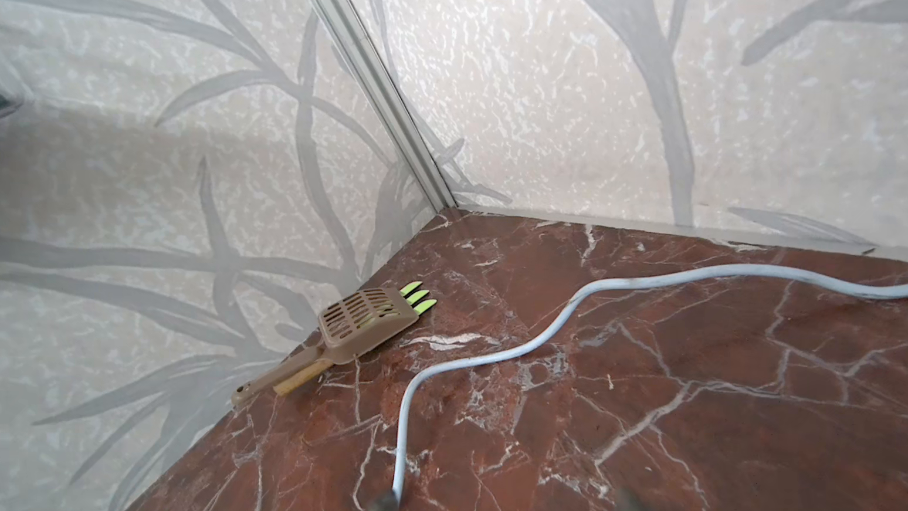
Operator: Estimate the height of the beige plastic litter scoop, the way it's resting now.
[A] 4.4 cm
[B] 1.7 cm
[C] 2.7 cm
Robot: A
